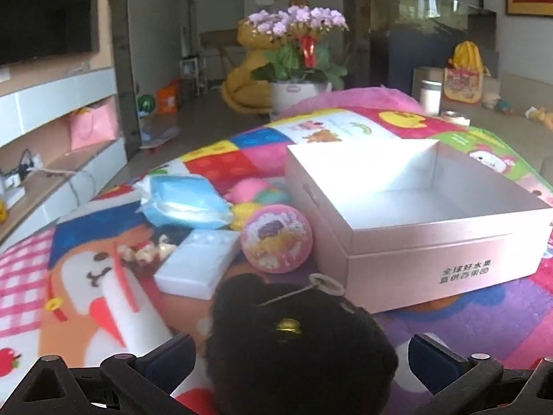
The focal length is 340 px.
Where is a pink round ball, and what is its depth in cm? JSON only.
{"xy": [276, 240], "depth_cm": 26.1}
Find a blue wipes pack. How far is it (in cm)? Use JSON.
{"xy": [182, 200], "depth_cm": 27.3}
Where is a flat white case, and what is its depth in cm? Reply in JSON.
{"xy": [197, 263], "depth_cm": 25.7}
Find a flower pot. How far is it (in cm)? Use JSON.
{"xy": [294, 87], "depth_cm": 119.1}
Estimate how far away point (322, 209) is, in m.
0.245
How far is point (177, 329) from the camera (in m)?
0.224
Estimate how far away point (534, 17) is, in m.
1.489
